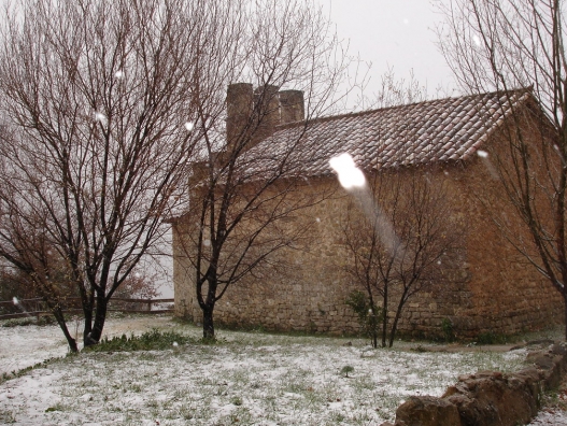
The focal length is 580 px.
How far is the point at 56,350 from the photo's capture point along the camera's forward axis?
1414 centimetres

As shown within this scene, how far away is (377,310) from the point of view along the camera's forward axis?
13421mm

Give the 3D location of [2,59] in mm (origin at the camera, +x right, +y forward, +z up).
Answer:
(-4998, 10490, 2725)

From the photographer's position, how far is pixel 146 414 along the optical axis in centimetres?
521

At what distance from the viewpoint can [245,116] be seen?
11.6 metres

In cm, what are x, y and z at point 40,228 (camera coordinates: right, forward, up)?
(-454, 1089, -29)

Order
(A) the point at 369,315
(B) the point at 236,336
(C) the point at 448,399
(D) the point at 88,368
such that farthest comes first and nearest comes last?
1. (B) the point at 236,336
2. (A) the point at 369,315
3. (D) the point at 88,368
4. (C) the point at 448,399

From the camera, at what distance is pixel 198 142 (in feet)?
37.0

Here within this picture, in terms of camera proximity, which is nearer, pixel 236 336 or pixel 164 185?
pixel 164 185

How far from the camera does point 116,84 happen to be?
1028cm

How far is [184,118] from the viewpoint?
10722mm

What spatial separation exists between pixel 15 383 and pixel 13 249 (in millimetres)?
5671

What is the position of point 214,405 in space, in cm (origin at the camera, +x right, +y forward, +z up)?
(-66, 553, -184)

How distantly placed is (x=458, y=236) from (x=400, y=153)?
2400mm

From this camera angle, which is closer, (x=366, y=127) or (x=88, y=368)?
(x=88, y=368)

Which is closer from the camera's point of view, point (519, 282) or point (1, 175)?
point (1, 175)

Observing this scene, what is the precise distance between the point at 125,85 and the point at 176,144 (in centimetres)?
134

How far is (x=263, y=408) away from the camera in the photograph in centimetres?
537

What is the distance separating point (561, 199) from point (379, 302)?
6.43 metres

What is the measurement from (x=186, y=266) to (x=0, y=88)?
8987 millimetres

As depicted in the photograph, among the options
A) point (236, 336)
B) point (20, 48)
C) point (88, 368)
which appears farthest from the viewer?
point (236, 336)

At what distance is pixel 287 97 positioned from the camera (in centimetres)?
1288

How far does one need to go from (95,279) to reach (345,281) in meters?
7.03
